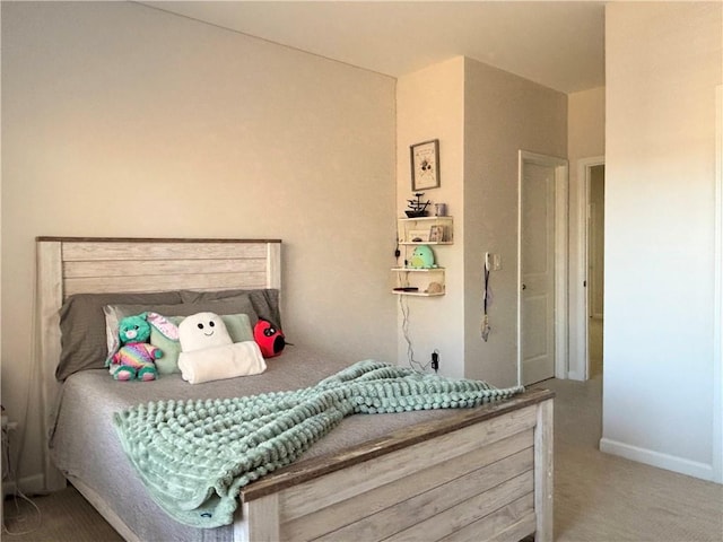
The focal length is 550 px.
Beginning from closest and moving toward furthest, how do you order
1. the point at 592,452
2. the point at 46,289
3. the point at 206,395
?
1. the point at 206,395
2. the point at 46,289
3. the point at 592,452

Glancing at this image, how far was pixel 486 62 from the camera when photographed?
4.12 meters

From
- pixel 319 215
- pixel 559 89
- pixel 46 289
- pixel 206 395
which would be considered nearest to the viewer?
pixel 206 395

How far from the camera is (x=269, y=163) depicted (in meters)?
3.64

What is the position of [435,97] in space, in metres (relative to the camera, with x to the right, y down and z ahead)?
(0.57, -1.33, 4.18)

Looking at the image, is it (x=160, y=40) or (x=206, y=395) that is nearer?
(x=206, y=395)

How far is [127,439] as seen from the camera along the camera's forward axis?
5.73 ft

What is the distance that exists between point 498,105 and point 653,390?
2387mm

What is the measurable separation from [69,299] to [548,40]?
3.36 meters

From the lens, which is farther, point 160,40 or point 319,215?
point 319,215

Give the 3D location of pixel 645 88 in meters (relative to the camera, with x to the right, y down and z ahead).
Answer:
(1.56, -1.00, 3.01)

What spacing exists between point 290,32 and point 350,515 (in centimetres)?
298

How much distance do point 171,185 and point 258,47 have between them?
1.13 meters

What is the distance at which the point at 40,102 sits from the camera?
2748 millimetres

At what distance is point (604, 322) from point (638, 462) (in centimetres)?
80

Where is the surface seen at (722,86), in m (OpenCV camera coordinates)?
(1.79, -0.92, 2.71)

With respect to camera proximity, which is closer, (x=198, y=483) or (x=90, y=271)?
(x=198, y=483)

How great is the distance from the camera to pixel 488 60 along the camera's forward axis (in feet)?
13.3

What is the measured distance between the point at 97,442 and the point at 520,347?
333cm

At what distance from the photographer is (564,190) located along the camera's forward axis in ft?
16.5

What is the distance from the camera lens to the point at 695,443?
2.86 m

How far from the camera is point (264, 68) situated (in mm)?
3625

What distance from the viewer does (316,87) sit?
3912 millimetres
